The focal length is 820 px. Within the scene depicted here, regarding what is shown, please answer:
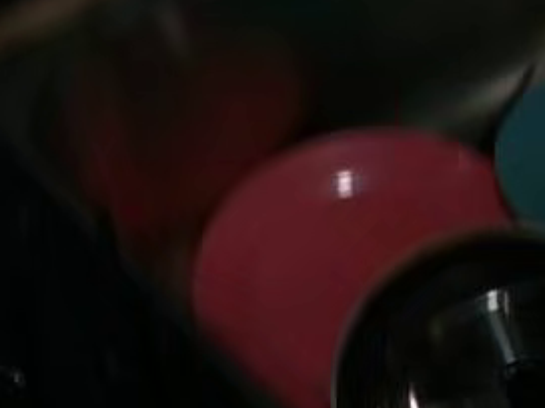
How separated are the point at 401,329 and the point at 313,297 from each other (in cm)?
10.2

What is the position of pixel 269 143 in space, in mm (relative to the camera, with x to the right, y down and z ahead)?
(-3, -36, 498)

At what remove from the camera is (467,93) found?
57.2 centimetres

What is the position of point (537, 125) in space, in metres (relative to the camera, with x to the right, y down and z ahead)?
(0.158, -0.046, 0.512)

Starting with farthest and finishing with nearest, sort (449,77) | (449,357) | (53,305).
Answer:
(449,77) > (449,357) > (53,305)

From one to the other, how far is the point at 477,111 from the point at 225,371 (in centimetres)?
39.7

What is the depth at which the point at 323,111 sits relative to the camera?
1.685 feet

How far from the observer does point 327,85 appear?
505 millimetres

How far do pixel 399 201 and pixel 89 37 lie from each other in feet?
0.677

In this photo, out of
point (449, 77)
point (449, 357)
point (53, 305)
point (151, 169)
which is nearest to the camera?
point (53, 305)

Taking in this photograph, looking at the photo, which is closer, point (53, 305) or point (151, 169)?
point (53, 305)

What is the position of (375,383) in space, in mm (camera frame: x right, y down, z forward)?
(43, 76, 345)

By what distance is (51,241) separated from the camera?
0.266m

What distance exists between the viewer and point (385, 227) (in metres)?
0.488

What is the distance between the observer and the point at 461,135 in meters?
0.561

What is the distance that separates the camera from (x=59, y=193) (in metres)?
0.287

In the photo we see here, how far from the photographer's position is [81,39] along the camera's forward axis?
399mm

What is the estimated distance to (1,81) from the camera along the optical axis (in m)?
0.378

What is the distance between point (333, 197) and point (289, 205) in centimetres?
2.7

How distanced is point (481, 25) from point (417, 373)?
0.292m

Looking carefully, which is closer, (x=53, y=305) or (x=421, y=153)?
(x=53, y=305)

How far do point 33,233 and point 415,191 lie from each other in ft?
0.932

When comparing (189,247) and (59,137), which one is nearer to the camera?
(59,137)
